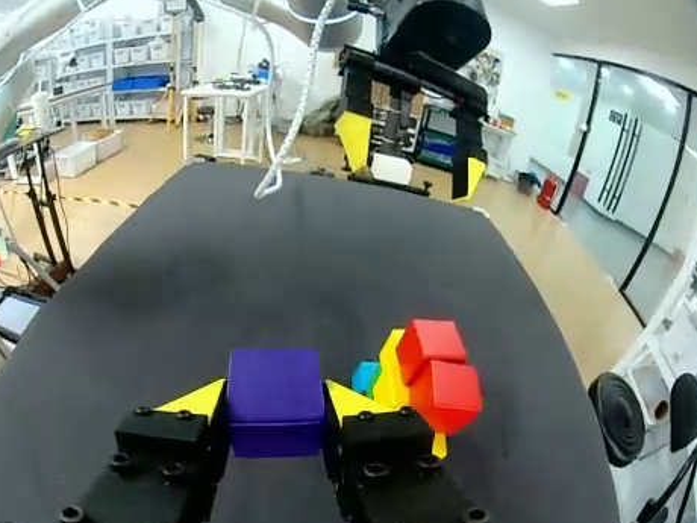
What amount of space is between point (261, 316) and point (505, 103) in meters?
4.93

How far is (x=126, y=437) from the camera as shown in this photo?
56mm

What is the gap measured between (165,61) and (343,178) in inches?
114.46

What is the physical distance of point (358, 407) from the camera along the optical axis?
86 millimetres

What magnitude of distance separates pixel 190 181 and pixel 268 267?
29.2cm

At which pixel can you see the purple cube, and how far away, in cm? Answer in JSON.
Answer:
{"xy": [278, 397], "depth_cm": 8.7}

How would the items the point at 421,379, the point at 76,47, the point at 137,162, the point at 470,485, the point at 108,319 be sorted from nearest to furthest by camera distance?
the point at 421,379
the point at 470,485
the point at 108,319
the point at 137,162
the point at 76,47

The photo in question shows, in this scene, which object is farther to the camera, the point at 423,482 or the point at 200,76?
the point at 200,76

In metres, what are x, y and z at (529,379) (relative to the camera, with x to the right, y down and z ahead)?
(0.224, 0.136, 0.323)

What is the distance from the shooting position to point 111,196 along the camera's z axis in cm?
182.7

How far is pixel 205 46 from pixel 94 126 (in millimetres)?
1957

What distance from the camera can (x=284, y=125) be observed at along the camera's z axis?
3850 millimetres

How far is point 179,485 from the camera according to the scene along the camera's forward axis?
0.05 metres

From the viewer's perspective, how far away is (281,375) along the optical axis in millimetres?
95

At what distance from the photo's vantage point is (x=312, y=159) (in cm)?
309.4

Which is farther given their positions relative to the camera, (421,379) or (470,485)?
(470,485)

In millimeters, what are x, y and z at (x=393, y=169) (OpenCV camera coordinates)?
(373, -731, 2479)

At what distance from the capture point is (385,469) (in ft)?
0.21
